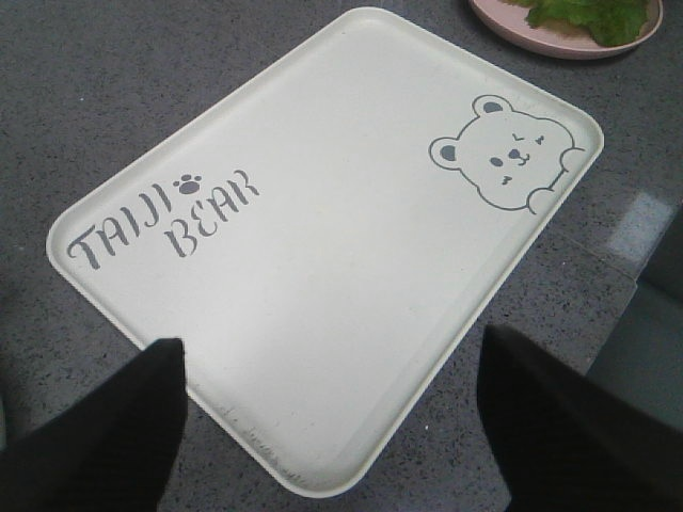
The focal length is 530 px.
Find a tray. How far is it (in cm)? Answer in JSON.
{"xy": [323, 232], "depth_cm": 38.7}
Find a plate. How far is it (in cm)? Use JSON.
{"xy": [562, 42], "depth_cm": 51.4}
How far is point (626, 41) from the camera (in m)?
0.499
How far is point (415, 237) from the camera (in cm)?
38.7
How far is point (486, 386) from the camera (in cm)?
11.5
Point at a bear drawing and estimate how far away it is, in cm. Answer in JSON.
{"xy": [508, 152], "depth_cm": 43.5}
